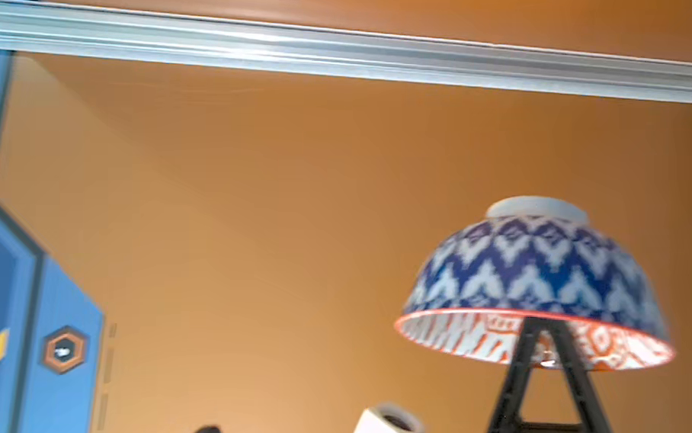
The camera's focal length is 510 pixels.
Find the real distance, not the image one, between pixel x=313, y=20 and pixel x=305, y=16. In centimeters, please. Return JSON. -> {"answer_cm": 1.3}
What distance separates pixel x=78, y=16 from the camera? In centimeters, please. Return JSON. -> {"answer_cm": 67.0}
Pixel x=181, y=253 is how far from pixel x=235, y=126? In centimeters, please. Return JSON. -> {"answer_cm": 15.2}
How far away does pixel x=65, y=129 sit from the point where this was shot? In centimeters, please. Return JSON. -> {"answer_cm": 69.4}
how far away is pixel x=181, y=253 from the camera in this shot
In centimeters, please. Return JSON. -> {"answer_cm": 67.5}
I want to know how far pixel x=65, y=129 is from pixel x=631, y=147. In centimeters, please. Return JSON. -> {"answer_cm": 71.2}
